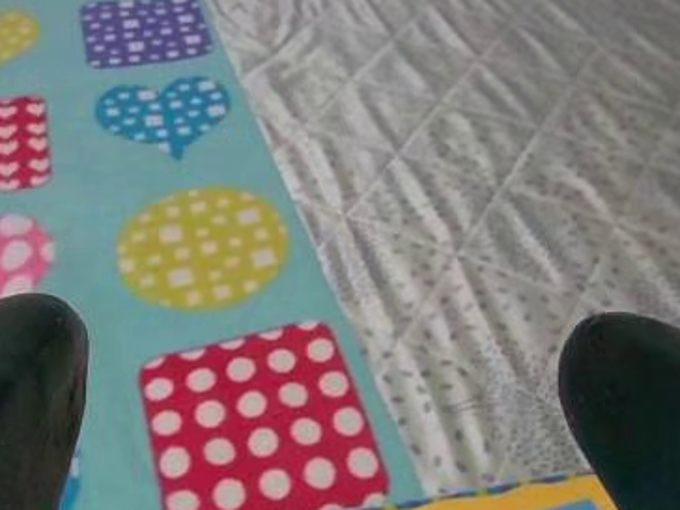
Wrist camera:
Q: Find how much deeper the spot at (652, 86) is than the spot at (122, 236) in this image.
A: ~20.3 cm
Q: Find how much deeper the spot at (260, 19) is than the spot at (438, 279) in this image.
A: ~27.9 cm
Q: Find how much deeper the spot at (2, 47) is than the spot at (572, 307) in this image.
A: ~21.3 cm
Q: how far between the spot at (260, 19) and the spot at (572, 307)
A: ~49.3 cm
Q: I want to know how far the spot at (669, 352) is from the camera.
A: ~8.4 cm
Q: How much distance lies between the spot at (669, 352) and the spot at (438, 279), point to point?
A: ~49.5 cm
